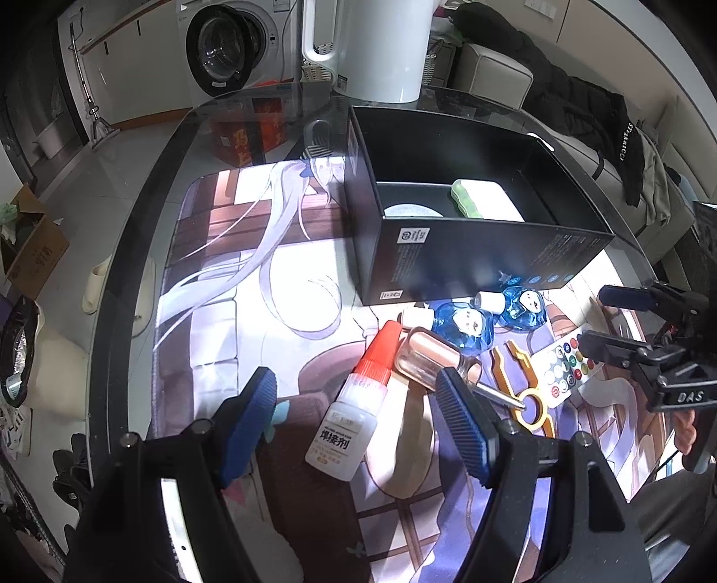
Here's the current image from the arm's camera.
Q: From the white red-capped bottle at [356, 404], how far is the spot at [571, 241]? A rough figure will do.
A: 15 cm
